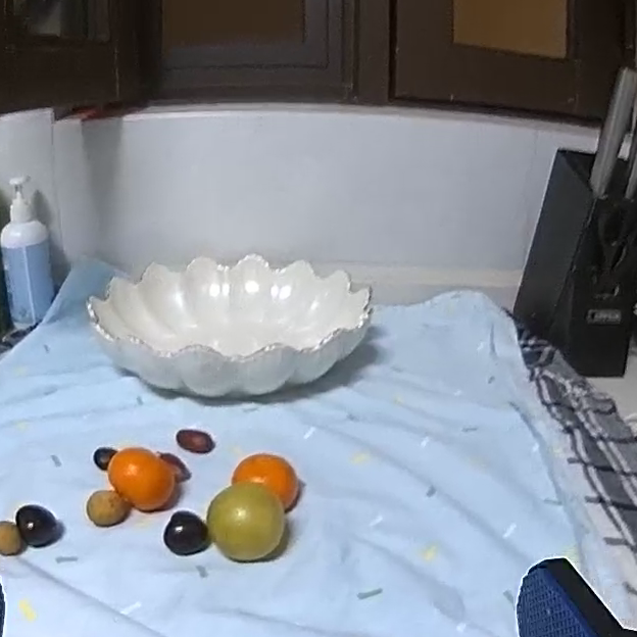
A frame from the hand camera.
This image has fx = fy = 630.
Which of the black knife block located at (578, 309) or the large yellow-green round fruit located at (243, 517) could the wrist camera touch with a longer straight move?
the black knife block

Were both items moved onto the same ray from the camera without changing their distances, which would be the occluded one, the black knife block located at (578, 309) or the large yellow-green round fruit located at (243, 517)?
the black knife block

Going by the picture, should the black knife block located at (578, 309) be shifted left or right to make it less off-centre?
left

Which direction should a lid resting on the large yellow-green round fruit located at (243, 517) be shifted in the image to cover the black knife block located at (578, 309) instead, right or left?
right

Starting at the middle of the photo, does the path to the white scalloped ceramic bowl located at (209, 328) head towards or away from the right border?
away from

